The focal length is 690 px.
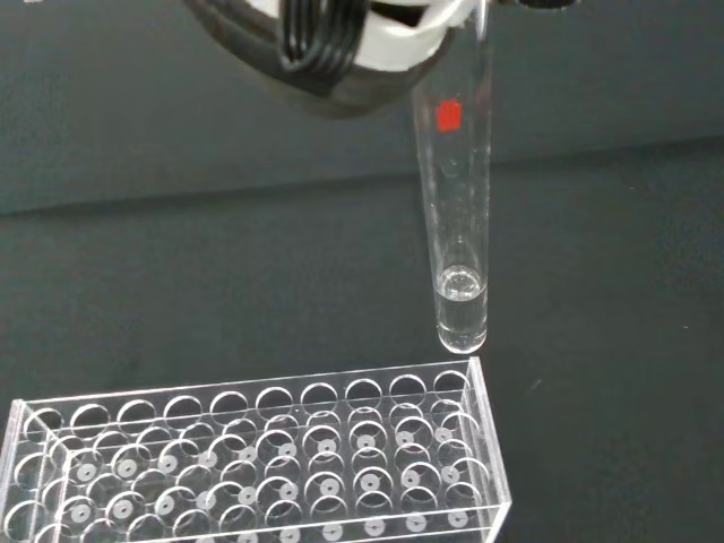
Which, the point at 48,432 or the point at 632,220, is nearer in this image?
the point at 48,432

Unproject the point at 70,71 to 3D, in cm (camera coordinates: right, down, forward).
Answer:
(-27.4, -18.7, 64.9)

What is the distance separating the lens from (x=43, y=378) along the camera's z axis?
459 millimetres

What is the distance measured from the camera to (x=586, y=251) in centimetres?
51.6

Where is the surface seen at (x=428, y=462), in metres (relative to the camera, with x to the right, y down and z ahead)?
(0.038, 0.115, 0.418)

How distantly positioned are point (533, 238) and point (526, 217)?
0.068 ft

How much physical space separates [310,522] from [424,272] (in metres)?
0.195

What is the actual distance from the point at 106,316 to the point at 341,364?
170mm

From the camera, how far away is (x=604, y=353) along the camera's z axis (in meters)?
0.464

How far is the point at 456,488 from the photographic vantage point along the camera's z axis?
40.8 cm

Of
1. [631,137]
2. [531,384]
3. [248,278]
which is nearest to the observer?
[531,384]

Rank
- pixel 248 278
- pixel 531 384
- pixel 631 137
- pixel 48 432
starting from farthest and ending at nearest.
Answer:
pixel 631 137 > pixel 248 278 > pixel 531 384 > pixel 48 432

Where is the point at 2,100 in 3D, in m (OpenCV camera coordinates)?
(-0.325, -0.155, 0.626)

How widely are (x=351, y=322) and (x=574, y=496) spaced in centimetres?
17.9

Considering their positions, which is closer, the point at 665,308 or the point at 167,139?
the point at 665,308

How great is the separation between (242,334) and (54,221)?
188 millimetres

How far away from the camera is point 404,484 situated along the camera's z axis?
16.13 inches

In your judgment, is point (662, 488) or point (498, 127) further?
point (498, 127)

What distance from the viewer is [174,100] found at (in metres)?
0.625

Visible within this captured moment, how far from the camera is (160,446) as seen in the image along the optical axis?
427 mm

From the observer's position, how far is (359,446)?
1.394 ft

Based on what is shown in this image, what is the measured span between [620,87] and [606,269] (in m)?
0.210

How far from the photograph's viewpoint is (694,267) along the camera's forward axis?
505 mm
